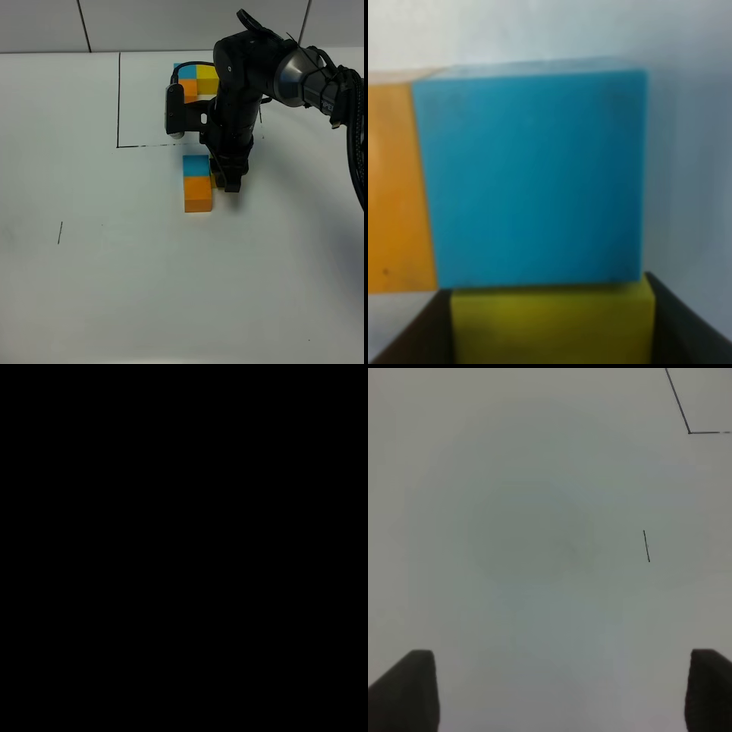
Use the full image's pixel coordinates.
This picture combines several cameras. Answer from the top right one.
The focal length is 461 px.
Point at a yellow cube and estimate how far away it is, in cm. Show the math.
Location: (550, 325)
Opposite edges: (452, 319), (654, 319)
Span in pixels = 654 - 452 = 202 px
True span ~ 4.4 cm
Depth = focal length * true span / span in pixels = 461 * 4.4 / 202 = 10.0 cm
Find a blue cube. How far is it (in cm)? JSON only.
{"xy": [532, 174], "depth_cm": 8.7}
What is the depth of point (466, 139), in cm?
8.5
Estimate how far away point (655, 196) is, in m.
0.141
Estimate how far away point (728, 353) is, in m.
0.094
